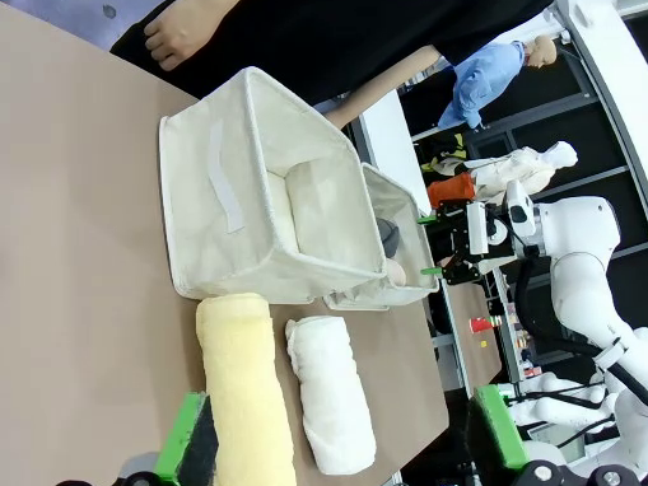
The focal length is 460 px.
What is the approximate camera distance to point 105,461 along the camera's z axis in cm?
31.5

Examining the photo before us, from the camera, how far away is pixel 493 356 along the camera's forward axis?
8.490 ft

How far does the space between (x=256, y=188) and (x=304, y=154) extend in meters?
0.260

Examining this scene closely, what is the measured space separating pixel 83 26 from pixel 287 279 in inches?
62.07

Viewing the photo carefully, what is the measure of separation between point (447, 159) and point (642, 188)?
1.938 m

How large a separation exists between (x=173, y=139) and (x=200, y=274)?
0.538 feet

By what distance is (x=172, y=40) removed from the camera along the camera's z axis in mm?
556

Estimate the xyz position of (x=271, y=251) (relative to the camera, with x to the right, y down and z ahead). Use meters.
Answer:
(-0.047, 0.007, 0.411)

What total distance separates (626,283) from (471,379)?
9.150 ft

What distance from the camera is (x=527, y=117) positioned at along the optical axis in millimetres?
4435

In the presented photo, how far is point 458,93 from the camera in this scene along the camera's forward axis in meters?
2.307

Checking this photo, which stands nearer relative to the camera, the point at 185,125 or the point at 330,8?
the point at 185,125

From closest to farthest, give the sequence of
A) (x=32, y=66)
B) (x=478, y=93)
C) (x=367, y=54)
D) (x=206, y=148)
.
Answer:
(x=32, y=66)
(x=206, y=148)
(x=367, y=54)
(x=478, y=93)

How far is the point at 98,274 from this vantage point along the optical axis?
0.379m

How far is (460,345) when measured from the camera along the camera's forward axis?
2.012 meters

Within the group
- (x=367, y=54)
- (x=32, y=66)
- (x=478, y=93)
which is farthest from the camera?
(x=478, y=93)

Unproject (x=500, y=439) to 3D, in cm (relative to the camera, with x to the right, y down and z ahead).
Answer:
(4.3, 4.8, 10.0)

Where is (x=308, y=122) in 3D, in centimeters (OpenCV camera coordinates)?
(-2.1, -16.0, 59.9)

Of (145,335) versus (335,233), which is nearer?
(145,335)

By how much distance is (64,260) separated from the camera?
349mm

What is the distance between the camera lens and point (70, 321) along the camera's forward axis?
0.336m

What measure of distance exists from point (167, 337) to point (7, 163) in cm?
22.4
